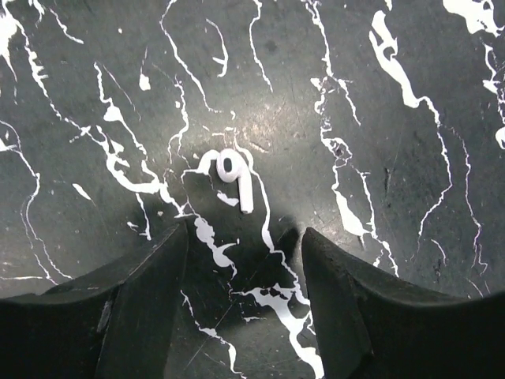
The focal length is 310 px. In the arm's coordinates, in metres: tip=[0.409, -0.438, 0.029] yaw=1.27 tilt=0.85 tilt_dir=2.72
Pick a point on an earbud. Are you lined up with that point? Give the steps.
Earbud: pixel (232, 166)
Going straight down, the gripper lands at: (241, 229)
Gap right in the picture ≈ -0.005 m
Gap up in the picture ≈ 0.031 m
Picture right, in the arm's axes = (cos(yaw), sin(yaw)) = (cos(1.27), sin(1.27)) = (0.296, 0.955)
Picture up, in the arm's axes = (-sin(yaw), cos(yaw)) = (-0.955, 0.296)
Move = gap right * picture right + gap up * picture up = -0.005 * (0.296, 0.955) + 0.031 * (-0.955, 0.296) = (-0.031, 0.004) m
New position = tip + move = (0.409, -0.438) + (-0.031, 0.004) = (0.378, -0.434) m
Distance to move = sqrt((-0.031)^2 + 0.004^2) = 0.031 m
Lined up (within 0.02 m)? 0.031 >= 0.02, so no
